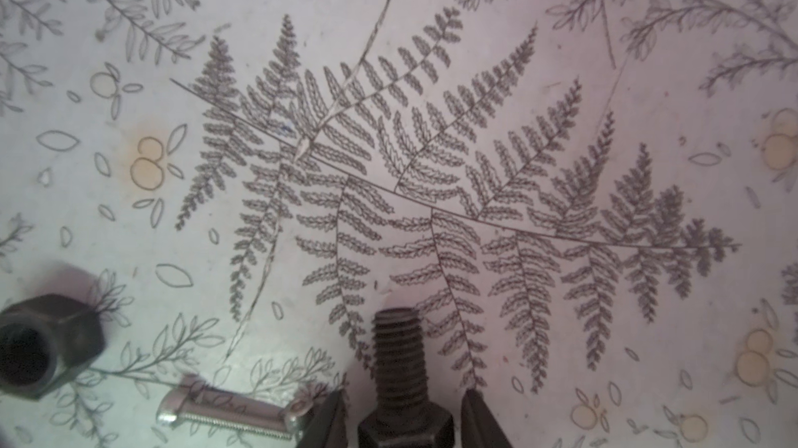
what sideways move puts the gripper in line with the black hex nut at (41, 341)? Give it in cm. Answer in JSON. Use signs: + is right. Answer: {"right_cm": -9.7}
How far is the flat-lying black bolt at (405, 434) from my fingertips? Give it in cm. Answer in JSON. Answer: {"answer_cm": 0.5}
